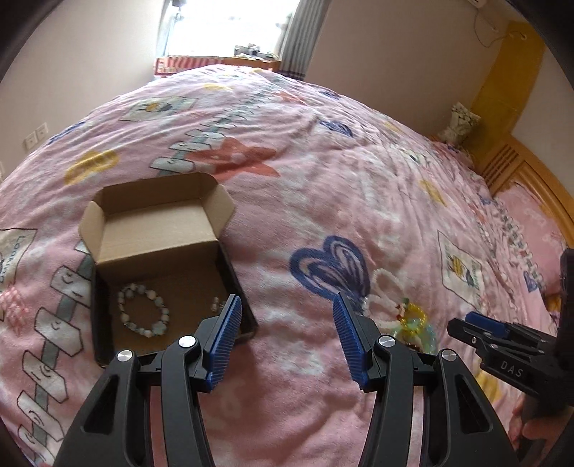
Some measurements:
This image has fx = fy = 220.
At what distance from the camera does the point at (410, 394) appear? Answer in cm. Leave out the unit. 4.9
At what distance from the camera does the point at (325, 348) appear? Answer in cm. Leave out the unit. 22.6
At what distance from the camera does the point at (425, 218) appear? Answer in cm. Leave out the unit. 45.3
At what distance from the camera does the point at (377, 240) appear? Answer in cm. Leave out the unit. 34.5
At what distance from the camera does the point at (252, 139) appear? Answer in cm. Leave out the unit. 42.9
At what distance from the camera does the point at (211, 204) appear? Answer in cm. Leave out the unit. 26.5
